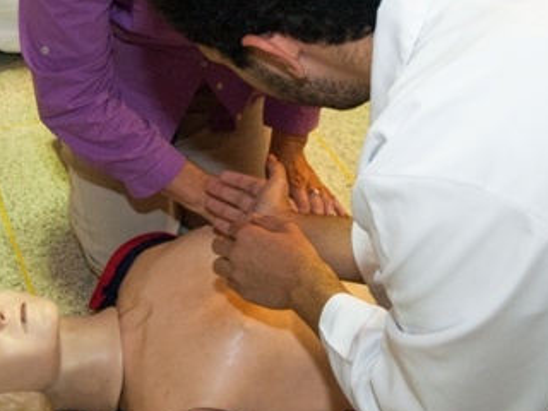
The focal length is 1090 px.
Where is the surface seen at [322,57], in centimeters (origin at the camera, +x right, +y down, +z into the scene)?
(5, -15, 110)

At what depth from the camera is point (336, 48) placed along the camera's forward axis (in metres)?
1.09

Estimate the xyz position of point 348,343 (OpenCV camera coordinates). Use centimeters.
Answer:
(8, 14, 115)

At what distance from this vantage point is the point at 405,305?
97 centimetres

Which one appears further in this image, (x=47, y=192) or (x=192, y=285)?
(x=47, y=192)

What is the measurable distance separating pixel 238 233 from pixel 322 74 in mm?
299

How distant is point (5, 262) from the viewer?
6.24ft

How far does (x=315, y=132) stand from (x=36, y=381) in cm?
93

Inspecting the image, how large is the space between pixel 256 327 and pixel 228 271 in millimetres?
186

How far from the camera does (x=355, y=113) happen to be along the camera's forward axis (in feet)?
7.55

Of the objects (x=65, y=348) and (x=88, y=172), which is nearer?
(x=65, y=348)

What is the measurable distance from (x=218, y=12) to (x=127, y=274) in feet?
2.30

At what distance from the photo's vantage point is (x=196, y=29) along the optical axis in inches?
43.8

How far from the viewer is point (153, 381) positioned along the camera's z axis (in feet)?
5.02

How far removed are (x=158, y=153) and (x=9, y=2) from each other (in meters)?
0.91

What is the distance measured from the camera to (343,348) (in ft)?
3.79

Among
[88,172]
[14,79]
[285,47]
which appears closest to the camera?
[285,47]

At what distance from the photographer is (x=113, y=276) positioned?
172 centimetres

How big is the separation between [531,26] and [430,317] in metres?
0.26

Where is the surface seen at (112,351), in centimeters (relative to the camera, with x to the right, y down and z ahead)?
(-23, 21, 155)

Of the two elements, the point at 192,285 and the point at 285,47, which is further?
the point at 192,285

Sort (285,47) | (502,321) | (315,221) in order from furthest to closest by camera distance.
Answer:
(315,221) > (285,47) > (502,321)

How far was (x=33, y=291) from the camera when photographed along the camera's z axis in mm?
1848
